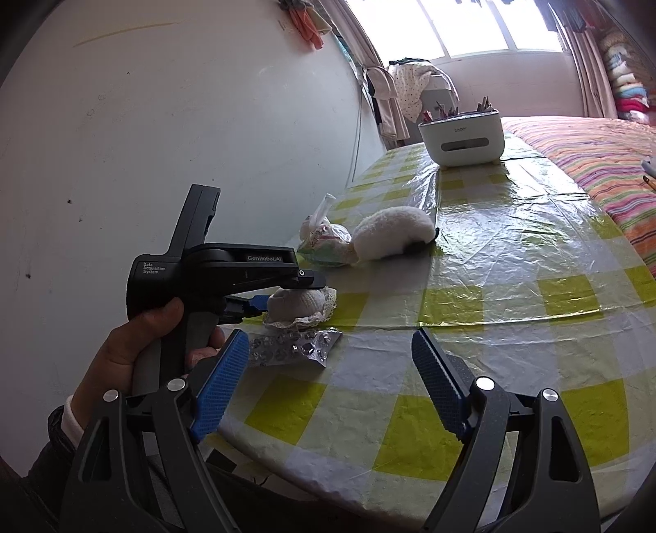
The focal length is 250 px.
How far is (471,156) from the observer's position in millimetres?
455

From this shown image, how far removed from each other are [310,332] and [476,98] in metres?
2.736

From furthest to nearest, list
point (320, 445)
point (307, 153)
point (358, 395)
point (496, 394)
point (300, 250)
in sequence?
1. point (307, 153)
2. point (300, 250)
3. point (358, 395)
4. point (320, 445)
5. point (496, 394)

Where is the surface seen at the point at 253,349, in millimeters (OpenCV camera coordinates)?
(-73, 77, 224)

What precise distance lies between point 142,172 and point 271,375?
20.54 inches

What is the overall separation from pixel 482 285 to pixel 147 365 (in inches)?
10.69

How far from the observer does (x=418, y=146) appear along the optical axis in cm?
87.8

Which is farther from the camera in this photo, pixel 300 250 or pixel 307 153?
pixel 307 153

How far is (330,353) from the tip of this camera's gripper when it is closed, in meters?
0.088

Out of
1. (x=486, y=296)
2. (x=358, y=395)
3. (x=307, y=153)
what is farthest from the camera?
(x=307, y=153)

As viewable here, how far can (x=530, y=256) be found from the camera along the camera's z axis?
0.195 m

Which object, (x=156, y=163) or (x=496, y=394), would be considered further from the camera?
(x=156, y=163)

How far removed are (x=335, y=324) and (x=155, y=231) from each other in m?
0.463

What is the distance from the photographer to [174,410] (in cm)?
5.7

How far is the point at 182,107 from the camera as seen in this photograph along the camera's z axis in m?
0.475

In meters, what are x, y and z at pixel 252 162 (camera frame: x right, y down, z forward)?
(-0.229, -0.317, 0.679)

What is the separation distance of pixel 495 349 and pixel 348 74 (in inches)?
66.72

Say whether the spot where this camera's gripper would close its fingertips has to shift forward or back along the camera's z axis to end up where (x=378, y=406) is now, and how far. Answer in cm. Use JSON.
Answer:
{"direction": "forward", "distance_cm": 2.0}

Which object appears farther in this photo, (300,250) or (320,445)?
(300,250)

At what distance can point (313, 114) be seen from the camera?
36.69 inches

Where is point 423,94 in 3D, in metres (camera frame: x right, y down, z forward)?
(0.750, -1.396, 1.570)

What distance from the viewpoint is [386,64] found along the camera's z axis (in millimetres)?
1628

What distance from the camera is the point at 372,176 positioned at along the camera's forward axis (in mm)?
697

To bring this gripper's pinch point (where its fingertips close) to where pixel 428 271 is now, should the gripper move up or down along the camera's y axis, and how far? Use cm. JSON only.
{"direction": "up", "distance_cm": 3.4}

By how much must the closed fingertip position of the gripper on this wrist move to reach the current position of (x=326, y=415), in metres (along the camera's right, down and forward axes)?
(-0.003, 0.068, 0.028)

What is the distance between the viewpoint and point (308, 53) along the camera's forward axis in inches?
36.29

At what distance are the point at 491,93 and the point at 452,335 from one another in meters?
2.735
